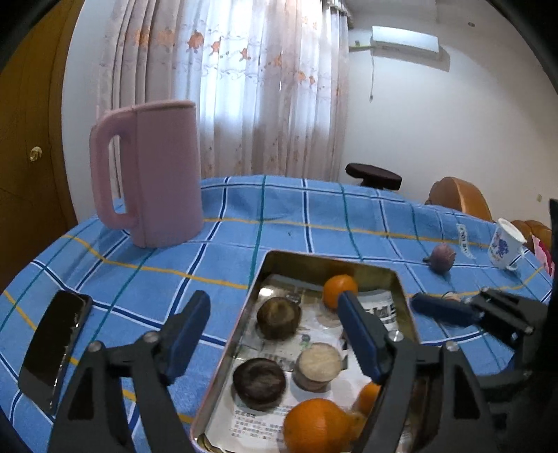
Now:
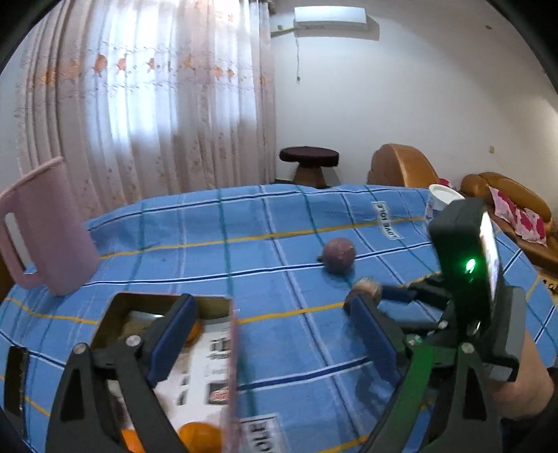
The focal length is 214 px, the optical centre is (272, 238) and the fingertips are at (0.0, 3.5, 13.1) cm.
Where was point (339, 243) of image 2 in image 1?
[447, 247]
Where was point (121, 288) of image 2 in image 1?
[248, 251]
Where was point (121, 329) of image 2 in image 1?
[259, 292]
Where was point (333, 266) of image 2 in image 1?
[440, 266]
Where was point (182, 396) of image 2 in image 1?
[345, 360]
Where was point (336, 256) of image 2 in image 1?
[445, 257]
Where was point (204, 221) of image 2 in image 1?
[326, 208]
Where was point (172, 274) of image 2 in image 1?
[305, 247]
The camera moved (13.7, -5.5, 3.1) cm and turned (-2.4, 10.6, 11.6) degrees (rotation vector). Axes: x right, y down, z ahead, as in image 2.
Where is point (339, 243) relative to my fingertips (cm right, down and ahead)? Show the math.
In image 1: (447, 247)
Lens distortion: too large to triangulate
Depth by eye ≈ 27.4 cm
Right of the camera ≈ 8.9 cm
Down from the camera ≈ 0.6 cm
Offset = (right, down, depth) - fingertips = (8.9, 0.6, 27.4) - (0.0, 3.5, 13.1) = (8.9, -2.9, 14.3) cm
Would closing now pinch that exact spot? no
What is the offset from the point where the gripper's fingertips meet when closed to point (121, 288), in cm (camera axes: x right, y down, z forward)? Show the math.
In image 1: (248, 251)
Lens distortion: too large to triangulate
Depth by eye ≈ 25.3 cm
Right of the camera ≈ -22.5 cm
Down from the camera ≈ 7.5 cm
Offset = (right, down, depth) - fingertips = (-22.5, 7.5, 25.3) - (0.0, 3.5, 13.1) = (-22.5, 4.0, 12.2) cm
Would closing now pinch that exact spot? no
